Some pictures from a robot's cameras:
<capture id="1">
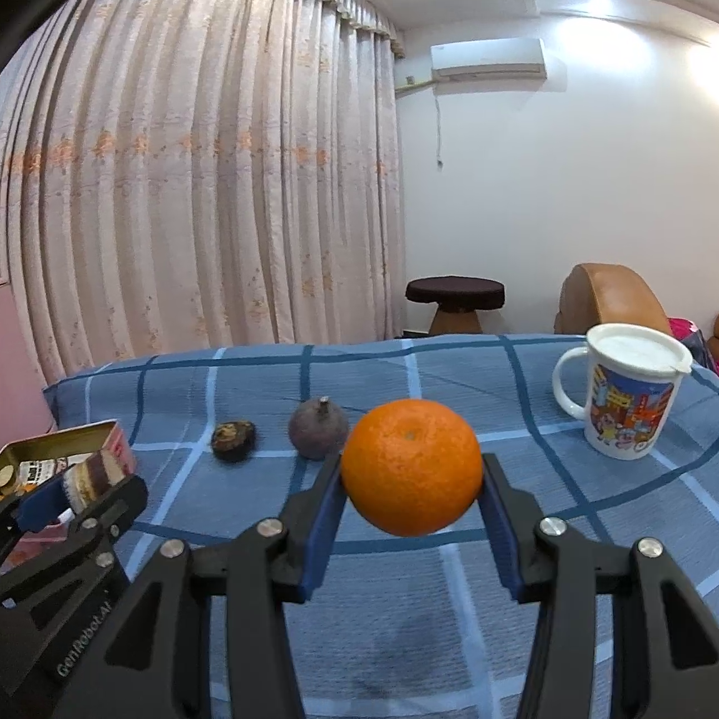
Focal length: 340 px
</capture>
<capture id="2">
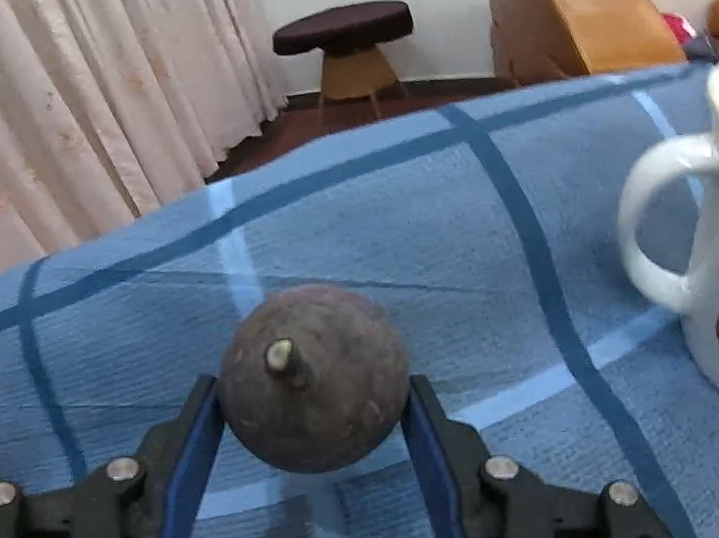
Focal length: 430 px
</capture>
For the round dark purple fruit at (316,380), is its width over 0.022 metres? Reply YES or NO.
YES.

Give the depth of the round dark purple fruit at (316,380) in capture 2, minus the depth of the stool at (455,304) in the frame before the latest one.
-1.883 metres.

